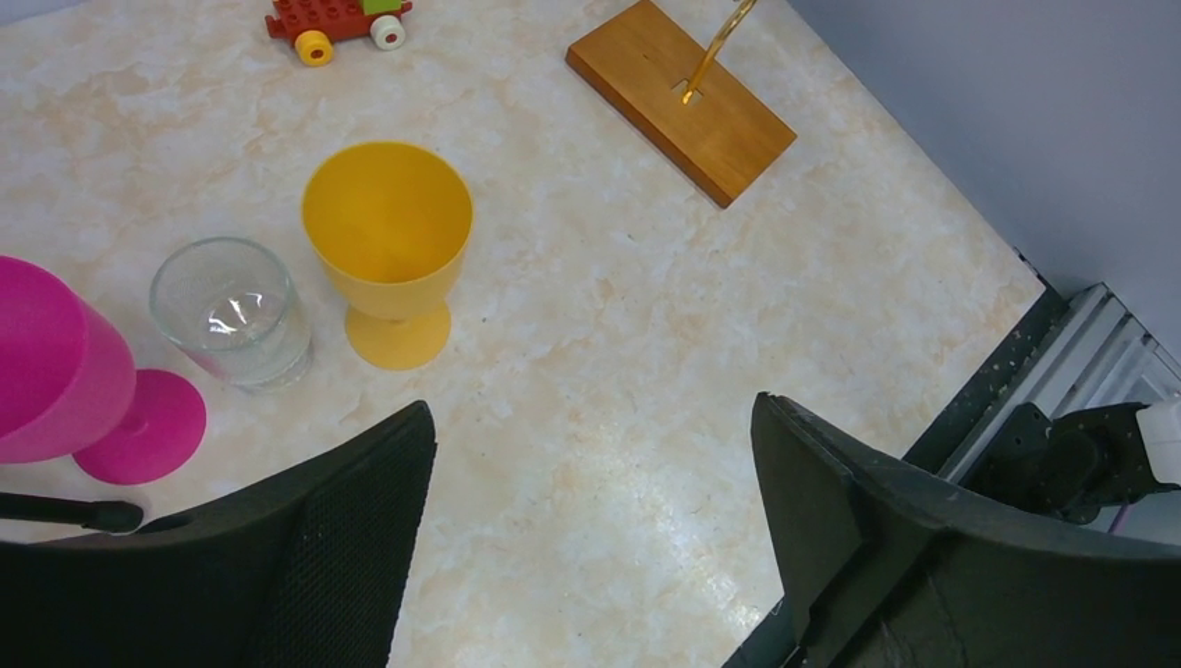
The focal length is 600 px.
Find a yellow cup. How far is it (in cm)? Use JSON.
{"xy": [387, 198], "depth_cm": 34.6}
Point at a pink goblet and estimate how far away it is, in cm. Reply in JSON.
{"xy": [100, 411], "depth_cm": 27.3}
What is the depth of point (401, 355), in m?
0.444
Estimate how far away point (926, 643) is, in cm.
7.3
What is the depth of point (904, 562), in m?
0.077
